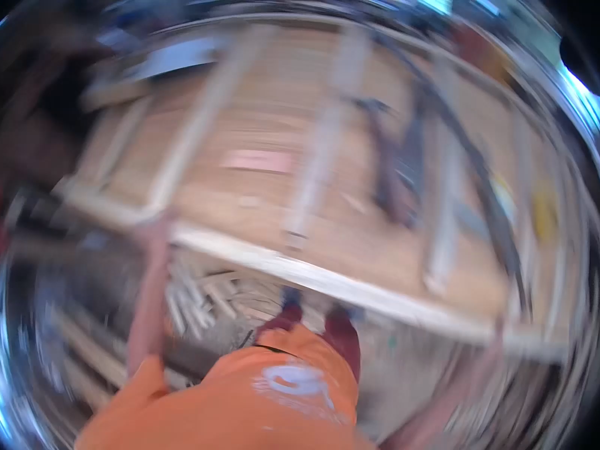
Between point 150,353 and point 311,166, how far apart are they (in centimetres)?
45.7

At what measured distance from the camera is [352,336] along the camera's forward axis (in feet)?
2.856

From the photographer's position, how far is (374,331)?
1.325m

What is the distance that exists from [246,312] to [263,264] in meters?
1.194

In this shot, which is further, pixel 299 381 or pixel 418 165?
pixel 418 165

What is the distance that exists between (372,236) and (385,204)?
2.70 inches

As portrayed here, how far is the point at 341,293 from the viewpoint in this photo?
1.236ft

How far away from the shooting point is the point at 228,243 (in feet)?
1.344

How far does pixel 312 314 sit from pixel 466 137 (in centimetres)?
136.7

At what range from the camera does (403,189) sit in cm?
44.1

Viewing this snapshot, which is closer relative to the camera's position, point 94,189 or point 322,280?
point 322,280

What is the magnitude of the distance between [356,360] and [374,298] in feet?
1.430

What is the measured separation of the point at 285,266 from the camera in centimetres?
39.3

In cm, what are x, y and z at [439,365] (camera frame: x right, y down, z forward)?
(110.4, 103.8, 128.0)

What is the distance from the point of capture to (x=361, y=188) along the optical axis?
0.439 meters

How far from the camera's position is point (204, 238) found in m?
0.412

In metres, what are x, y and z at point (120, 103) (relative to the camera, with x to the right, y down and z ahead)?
(-0.554, -0.405, 0.488)

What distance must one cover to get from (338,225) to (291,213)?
9.2cm

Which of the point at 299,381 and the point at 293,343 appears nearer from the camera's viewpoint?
the point at 299,381

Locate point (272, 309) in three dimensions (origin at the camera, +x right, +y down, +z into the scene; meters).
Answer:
(-0.173, 0.546, 1.420)

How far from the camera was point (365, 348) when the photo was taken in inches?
53.04
